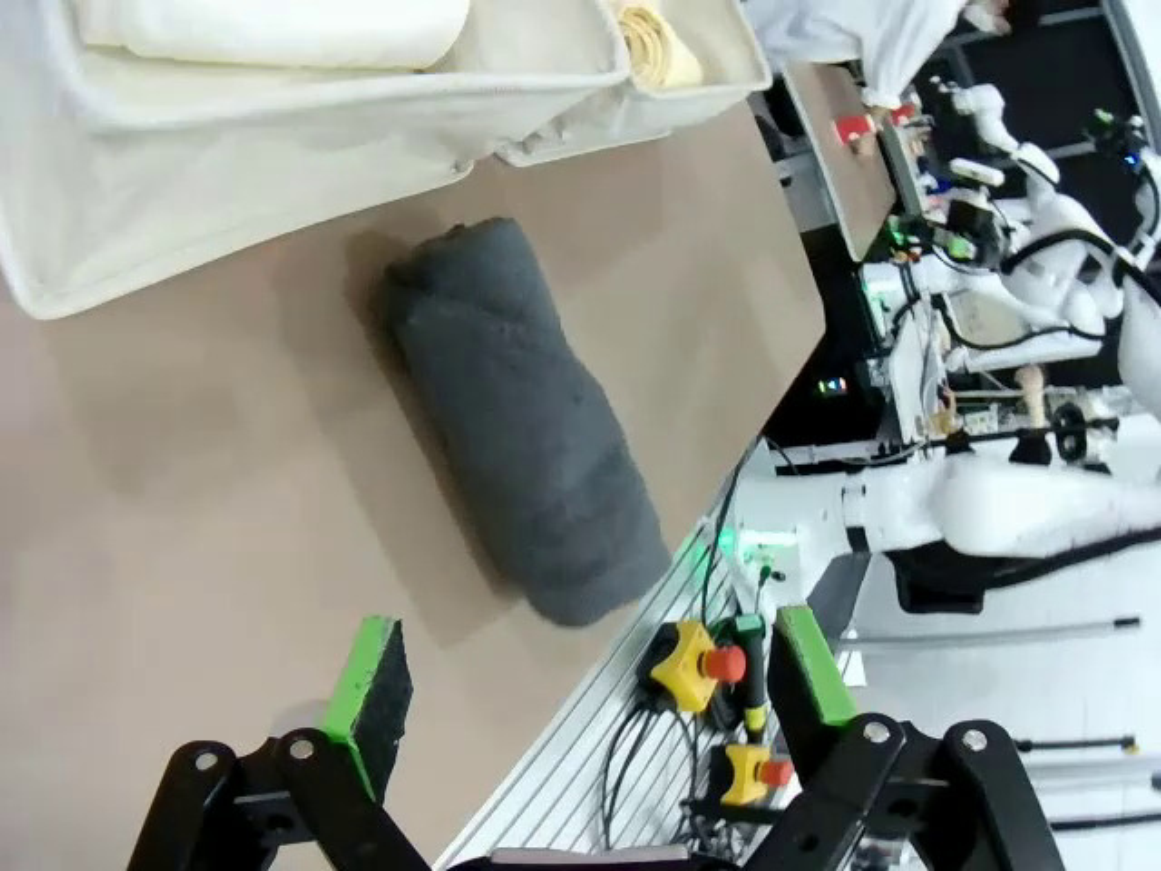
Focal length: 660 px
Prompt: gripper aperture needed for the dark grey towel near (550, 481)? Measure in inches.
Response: 3.3 inches

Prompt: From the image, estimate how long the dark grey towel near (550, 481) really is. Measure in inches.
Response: 8.1 inches

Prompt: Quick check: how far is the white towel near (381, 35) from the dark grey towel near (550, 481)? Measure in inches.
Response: 9.3 inches

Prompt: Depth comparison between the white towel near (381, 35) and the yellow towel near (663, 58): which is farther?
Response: the yellow towel

